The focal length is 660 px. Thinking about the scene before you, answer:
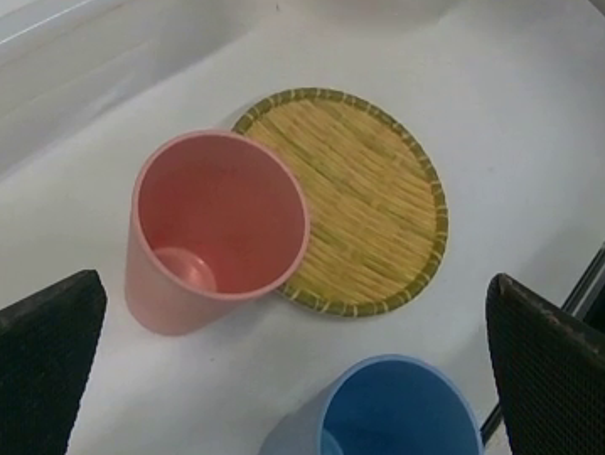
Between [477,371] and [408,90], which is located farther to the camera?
[408,90]

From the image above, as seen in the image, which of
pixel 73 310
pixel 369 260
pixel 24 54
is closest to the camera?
pixel 73 310

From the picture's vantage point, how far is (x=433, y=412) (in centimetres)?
33.6

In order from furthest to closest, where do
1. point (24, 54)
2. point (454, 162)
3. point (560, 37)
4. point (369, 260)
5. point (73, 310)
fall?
point (560, 37)
point (454, 162)
point (369, 260)
point (24, 54)
point (73, 310)

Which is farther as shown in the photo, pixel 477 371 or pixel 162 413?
pixel 477 371

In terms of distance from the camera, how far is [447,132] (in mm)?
563

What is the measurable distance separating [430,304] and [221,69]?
23.5cm

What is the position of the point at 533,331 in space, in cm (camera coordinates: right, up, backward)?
(4.0, -1.8, -11.4)

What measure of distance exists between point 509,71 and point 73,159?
1.346 feet

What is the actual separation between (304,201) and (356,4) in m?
0.315

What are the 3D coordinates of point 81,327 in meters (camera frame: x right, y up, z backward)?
(-0.045, -0.020, -0.136)

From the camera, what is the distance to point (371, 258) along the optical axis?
1.558ft

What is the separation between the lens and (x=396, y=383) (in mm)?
337

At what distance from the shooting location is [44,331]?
118 mm

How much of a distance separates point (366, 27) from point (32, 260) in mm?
341

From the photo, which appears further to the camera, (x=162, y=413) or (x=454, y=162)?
(x=454, y=162)

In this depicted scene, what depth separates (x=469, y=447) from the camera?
319 millimetres

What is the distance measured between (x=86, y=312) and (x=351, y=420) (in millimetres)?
280

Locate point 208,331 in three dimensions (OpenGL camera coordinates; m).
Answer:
(-0.059, -0.065, -0.420)

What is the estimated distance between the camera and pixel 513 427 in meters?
0.125

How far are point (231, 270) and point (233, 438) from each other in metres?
0.101

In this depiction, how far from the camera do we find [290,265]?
0.314 metres

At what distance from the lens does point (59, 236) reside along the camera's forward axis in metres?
0.408
